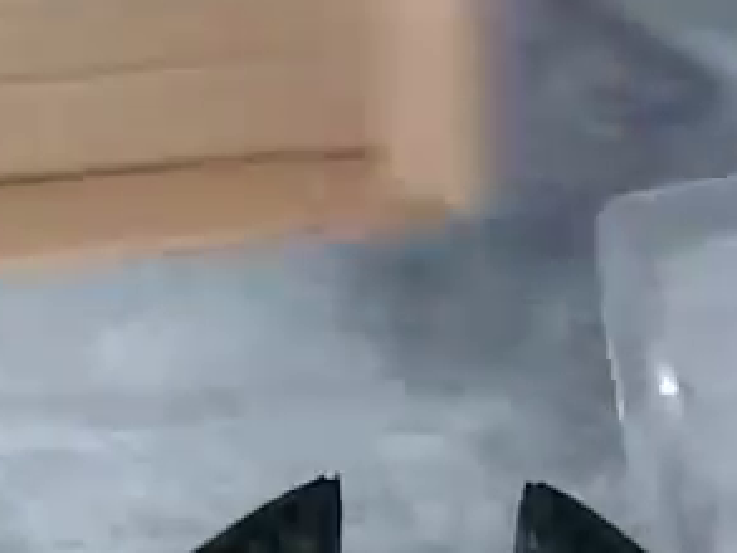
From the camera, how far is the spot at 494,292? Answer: Approx. 136 mm
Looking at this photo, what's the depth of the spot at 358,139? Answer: Approx. 147 mm
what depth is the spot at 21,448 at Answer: Approx. 148 mm
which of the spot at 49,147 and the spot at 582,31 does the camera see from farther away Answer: The spot at 49,147
